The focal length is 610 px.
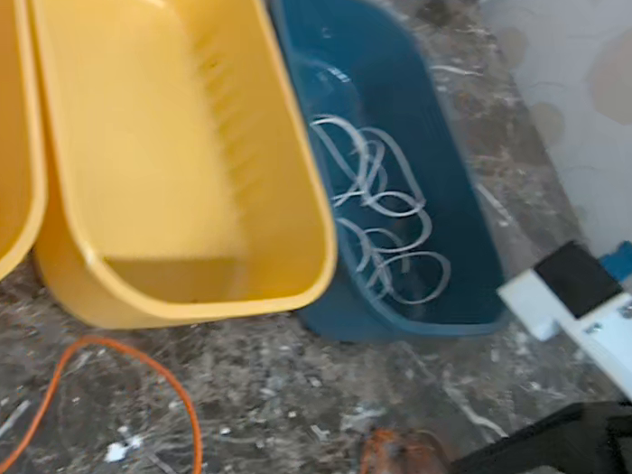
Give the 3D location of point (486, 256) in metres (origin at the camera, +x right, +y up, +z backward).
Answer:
(0.106, -0.011, -0.472)

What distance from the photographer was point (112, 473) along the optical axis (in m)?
0.276

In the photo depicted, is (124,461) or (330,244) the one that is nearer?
(124,461)

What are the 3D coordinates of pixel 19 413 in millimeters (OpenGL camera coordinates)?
(-131, -75, -251)

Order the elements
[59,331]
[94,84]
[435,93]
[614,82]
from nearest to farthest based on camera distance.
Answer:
[59,331] → [94,84] → [435,93] → [614,82]

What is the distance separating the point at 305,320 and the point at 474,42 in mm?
503

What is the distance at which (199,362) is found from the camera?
33.5 centimetres

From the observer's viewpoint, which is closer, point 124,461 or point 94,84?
point 124,461

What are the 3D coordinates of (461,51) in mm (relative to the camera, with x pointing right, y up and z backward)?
(150, 196, -751)

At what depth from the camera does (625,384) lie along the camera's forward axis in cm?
35.4

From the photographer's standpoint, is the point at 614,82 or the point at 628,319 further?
the point at 614,82

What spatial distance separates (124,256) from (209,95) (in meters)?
0.136

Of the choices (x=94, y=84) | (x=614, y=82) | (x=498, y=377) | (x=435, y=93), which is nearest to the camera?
(x=94, y=84)

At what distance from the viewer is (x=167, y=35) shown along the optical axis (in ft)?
1.322

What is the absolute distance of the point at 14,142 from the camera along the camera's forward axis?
0.771 feet

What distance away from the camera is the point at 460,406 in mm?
492

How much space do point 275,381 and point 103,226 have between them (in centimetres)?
13.3

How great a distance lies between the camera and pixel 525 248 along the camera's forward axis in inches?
26.01

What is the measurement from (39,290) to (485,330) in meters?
0.269

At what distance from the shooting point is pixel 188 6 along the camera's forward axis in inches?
16.05

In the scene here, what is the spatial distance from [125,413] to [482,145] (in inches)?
19.64

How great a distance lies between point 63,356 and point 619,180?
2.341ft

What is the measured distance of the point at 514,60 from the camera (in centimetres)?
90.7
